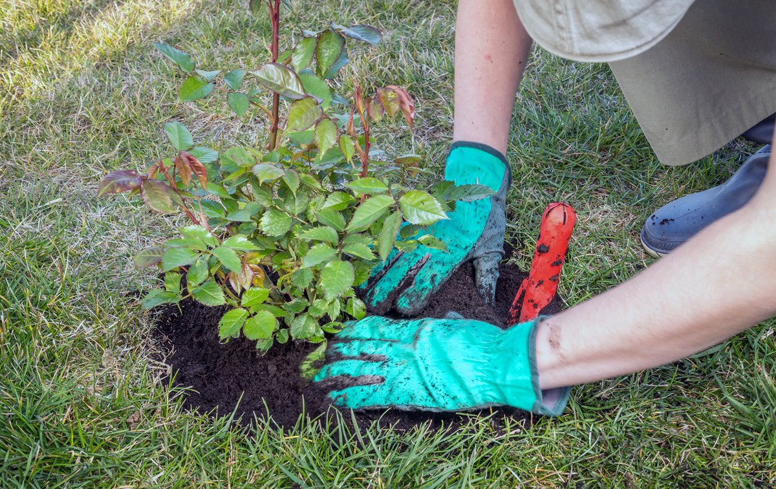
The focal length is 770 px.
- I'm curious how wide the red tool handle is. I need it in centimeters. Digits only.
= 2.8
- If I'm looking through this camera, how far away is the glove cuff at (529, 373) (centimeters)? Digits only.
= 67.0
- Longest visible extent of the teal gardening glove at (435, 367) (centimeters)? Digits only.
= 22.4
